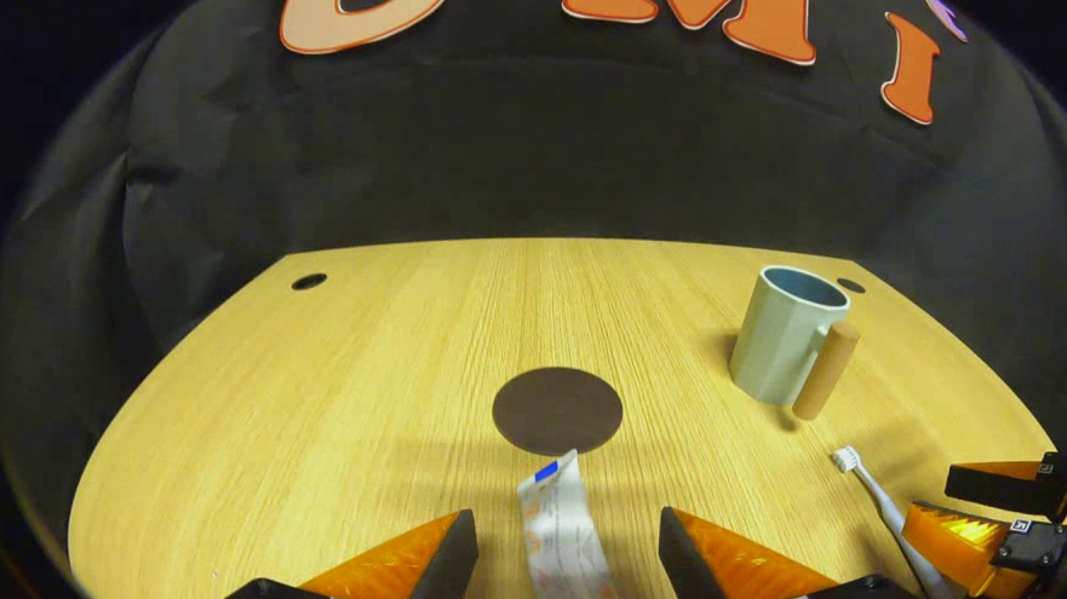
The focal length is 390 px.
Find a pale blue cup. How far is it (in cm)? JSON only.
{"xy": [785, 332], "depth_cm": 24.3}
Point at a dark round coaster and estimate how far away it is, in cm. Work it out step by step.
Pixel: (558, 410)
Edge pixels: (492, 412), (623, 412)
Span in the image = 623 − 492 = 131 px
Physical span ≈ 8.9 cm
Depth = focal length × physical span / span in the image = 390 × 8.9 / 131 = 26.5 cm
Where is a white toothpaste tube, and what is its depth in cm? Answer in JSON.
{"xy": [575, 585], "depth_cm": 14.4}
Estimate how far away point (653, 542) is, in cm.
17.7
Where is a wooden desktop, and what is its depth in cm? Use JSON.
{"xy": [300, 419], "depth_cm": 23.5}
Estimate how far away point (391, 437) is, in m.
0.232
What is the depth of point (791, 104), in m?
0.418
